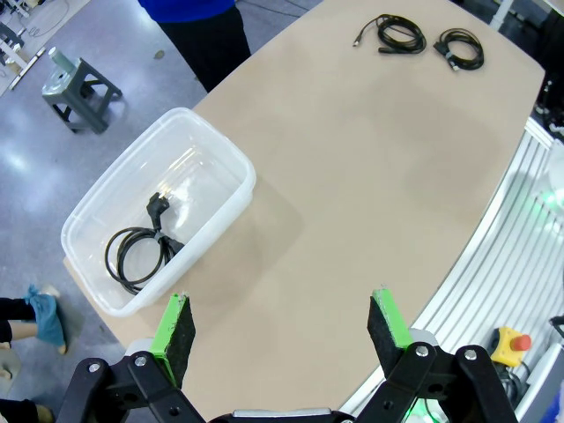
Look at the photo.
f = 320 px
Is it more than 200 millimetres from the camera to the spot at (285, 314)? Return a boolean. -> True
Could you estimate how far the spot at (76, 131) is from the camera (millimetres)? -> 1780 millimetres
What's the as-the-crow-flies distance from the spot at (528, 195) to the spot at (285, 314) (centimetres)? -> 71.3 centimetres
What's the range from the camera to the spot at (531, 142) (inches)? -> 28.3 inches
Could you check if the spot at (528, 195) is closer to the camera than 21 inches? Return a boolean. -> False
